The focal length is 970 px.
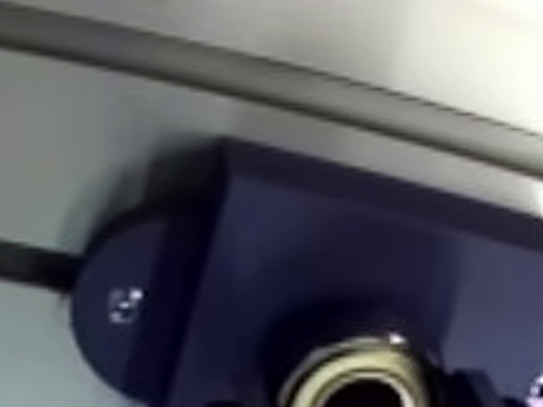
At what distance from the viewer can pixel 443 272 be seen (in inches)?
7.23

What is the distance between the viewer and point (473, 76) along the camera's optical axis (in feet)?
0.641

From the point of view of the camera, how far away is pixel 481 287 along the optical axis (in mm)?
186

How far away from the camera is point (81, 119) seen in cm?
19.0

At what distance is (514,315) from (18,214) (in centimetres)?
10.3

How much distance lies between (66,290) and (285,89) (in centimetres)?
6.3

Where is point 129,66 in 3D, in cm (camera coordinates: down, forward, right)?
(-2.8, 19.2, -2.8)

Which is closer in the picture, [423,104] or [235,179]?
[235,179]

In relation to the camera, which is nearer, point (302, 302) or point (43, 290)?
point (302, 302)

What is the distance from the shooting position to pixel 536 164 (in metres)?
0.210

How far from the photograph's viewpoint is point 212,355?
184mm

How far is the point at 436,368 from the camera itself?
179mm

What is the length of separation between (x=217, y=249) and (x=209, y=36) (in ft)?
0.140

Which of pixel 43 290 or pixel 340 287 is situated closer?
pixel 340 287

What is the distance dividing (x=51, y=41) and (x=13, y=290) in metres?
0.054

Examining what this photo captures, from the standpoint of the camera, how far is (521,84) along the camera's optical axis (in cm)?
19.7

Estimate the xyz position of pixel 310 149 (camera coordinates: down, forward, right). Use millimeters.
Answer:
(-11, 198, 8)

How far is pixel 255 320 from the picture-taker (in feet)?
0.599

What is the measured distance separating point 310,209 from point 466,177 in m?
0.045

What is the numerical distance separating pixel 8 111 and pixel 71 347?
55 millimetres

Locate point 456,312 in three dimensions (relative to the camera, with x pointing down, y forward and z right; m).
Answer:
(0.021, 0.187, 0.036)
